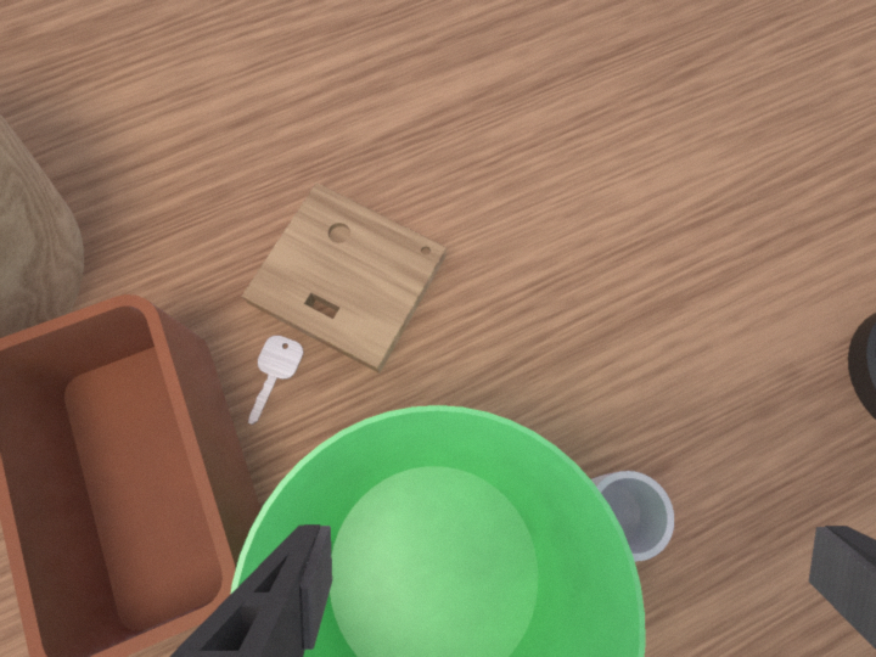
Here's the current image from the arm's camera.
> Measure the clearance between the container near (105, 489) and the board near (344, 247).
approximately 3.5 centimetres
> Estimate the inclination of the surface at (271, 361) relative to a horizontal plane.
approximately 0°
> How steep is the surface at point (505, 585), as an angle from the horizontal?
approximately 0°
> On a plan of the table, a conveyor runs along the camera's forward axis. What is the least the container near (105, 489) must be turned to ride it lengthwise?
approximately 26°
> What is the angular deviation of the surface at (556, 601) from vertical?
approximately 11°
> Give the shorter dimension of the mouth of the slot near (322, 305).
approximately 0.9 centimetres
